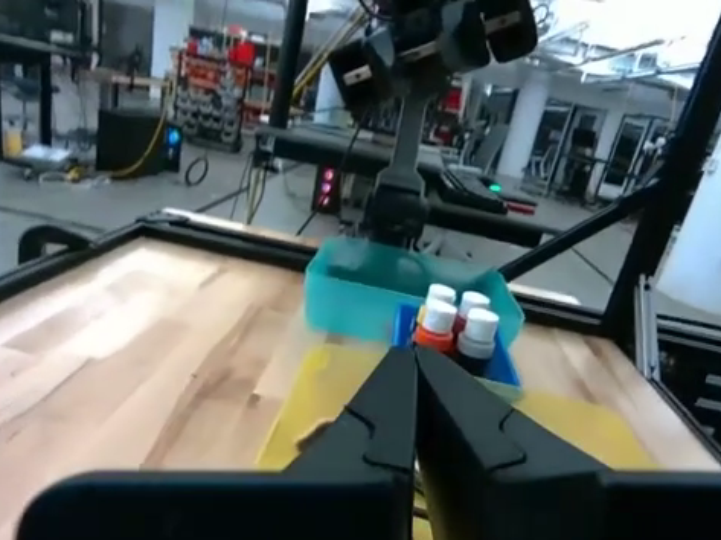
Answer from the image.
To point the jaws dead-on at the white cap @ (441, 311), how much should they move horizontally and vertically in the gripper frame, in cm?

5.2 cm right and 11.8 cm down.

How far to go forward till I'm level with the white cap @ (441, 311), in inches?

11.7 in.

